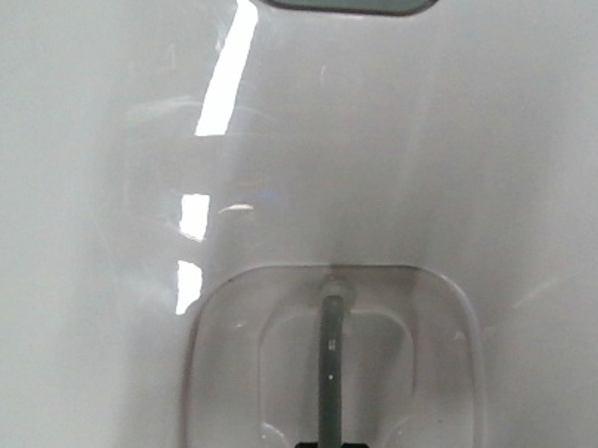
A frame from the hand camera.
The point at 432,308 is how far from the camera?
A) 33.5 cm
B) 19.0 cm
C) 104.5 cm
D) 59.2 cm
Answer: B
the depth at the point at 338,21?
A) 73.9 cm
B) 44.9 cm
C) 16.6 cm
D) 27.3 cm
Answer: C
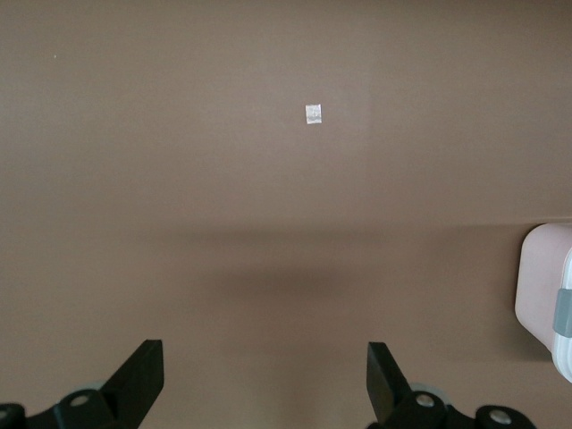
The point at 240,399 is how far from the camera?
A) 29.6 cm
B) 65.9 cm
C) 44.2 cm
Answer: B
the depth at the point at 411,310?
A) 122.2 cm
B) 242.0 cm
C) 31.2 cm
D) 61.8 cm
Answer: D
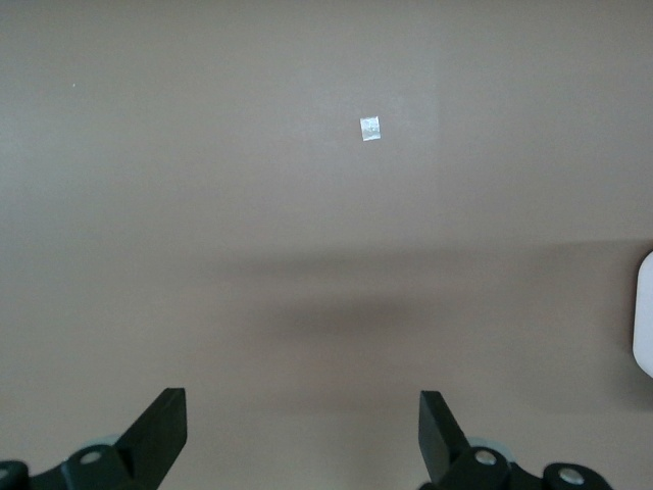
The point at 613,51 is how far from the camera?
A) 49.0 cm
B) 18.4 cm
C) 11.3 cm
D) 30.0 cm
Answer: A
the depth at the point at 637,149?
A) 51.2 cm
B) 92.2 cm
Answer: A
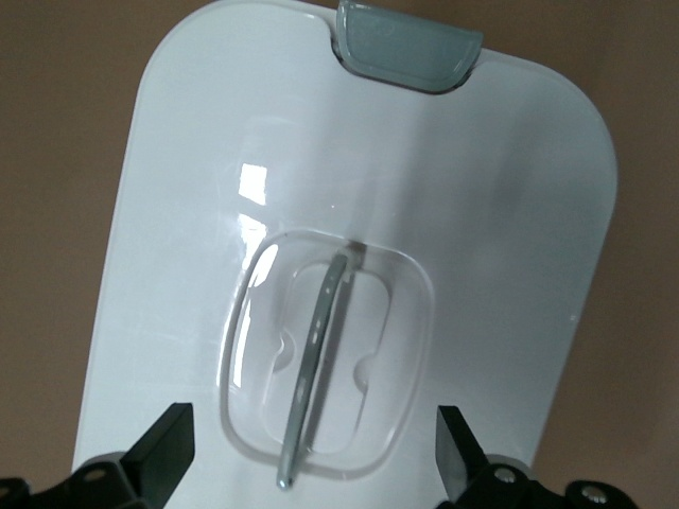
The point at 661,311 is how far from the camera?
A) 34.4 cm
B) 8.6 cm
C) 17.2 cm
D) 4.3 cm
Answer: A
the depth at the point at 403,311?
A) 39.7 cm
B) 75.4 cm
C) 20.9 cm
D) 143.1 cm
Answer: C
